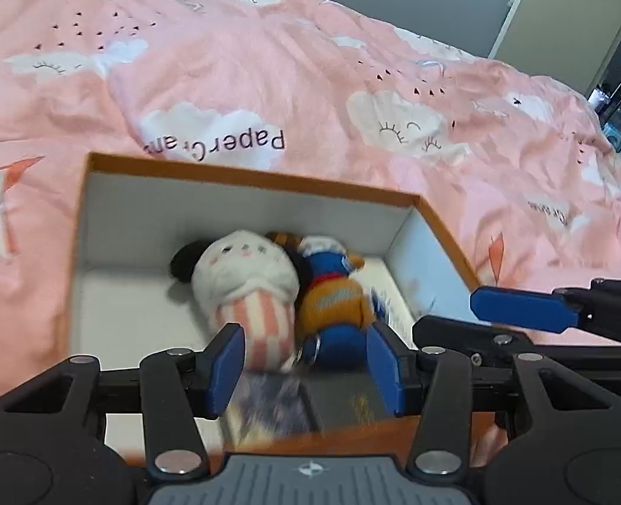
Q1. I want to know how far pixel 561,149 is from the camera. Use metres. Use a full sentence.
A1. The distance between the lens and pixel 561,149 is 0.837m.

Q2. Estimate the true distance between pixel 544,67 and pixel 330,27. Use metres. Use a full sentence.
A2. The distance separating pixel 544,67 and pixel 330,27 is roughly 1.649m.

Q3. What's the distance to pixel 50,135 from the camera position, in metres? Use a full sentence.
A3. From the lens, pixel 50,135 is about 0.397m away.

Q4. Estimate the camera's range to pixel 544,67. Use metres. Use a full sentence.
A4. Looking through the camera, pixel 544,67 is about 1.978m away.

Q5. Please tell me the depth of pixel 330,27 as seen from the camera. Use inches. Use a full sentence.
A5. Pixel 330,27 appears at a camera distance of 37.4in.

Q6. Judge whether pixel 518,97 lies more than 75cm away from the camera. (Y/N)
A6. Y

